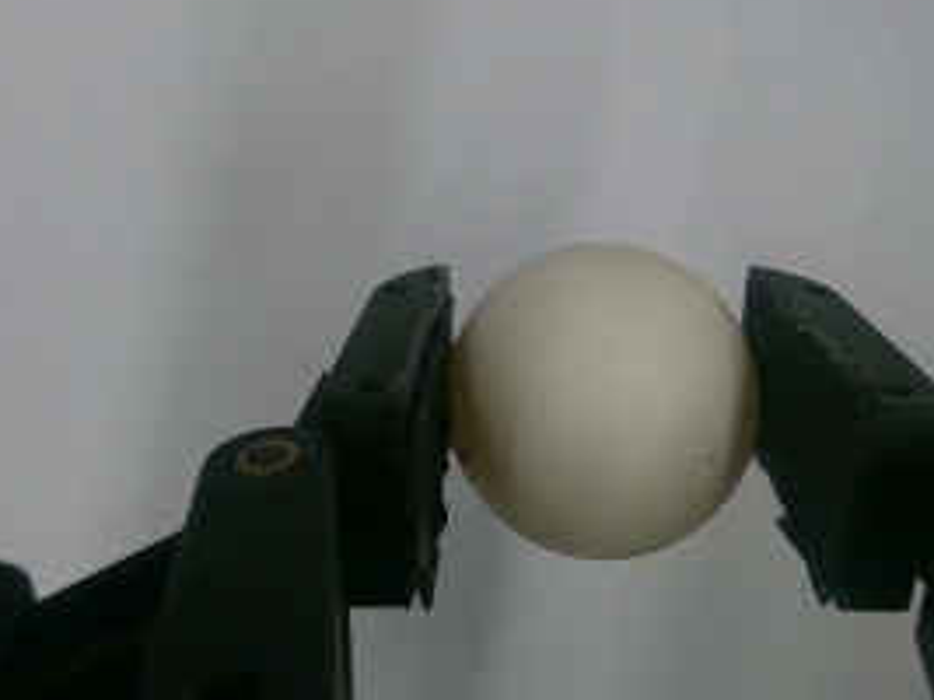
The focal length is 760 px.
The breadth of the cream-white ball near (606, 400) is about 3.4 cm.
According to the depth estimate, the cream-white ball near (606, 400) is 7.6 cm from the camera.
